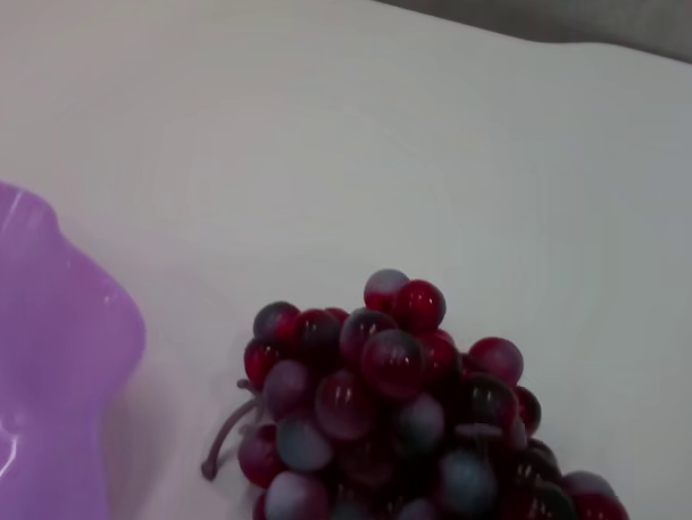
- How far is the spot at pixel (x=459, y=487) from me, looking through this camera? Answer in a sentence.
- The spot at pixel (x=459, y=487) sits 18.7 centimeters from the camera.
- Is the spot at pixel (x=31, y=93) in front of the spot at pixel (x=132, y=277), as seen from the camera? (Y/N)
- N
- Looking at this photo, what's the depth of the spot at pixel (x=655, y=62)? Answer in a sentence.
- The picture puts the spot at pixel (x=655, y=62) at a depth of 44.9 centimeters.
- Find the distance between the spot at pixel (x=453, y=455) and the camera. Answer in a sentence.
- The spot at pixel (x=453, y=455) sits 19.1 centimeters from the camera.
